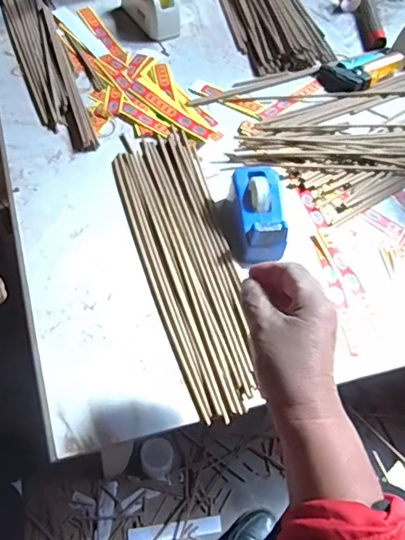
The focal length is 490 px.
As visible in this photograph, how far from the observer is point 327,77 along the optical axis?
74.4cm

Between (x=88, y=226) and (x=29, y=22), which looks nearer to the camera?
(x=88, y=226)

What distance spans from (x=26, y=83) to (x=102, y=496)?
2.136 feet

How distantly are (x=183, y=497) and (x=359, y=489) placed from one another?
0.589 m

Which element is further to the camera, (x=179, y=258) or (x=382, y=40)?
(x=382, y=40)

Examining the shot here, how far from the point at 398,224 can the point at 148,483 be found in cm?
57.0

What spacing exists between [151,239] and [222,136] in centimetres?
19.3

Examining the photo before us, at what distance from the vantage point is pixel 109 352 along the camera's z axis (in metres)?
0.486

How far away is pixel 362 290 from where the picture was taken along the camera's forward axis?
557 millimetres

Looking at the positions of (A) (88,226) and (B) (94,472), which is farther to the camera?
(B) (94,472)

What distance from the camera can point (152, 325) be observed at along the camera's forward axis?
1.665ft

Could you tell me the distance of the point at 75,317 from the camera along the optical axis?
1.642 feet

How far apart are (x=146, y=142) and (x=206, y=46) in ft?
0.789

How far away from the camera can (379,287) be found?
562mm

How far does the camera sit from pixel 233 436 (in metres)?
0.863

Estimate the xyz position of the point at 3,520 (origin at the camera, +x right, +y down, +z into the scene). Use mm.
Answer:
(-283, 356, 668)

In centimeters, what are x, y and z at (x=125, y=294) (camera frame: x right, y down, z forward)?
(-8.3, 2.6, 52.4)

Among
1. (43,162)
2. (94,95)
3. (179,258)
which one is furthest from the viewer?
(94,95)

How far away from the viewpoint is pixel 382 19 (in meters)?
0.869

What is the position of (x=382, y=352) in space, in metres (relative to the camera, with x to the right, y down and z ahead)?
(0.184, 0.085, 0.516)

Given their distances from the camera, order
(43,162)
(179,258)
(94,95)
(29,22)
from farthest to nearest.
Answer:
(29,22) > (94,95) > (43,162) > (179,258)

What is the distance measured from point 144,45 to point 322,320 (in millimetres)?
602

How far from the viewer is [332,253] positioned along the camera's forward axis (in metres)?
0.578
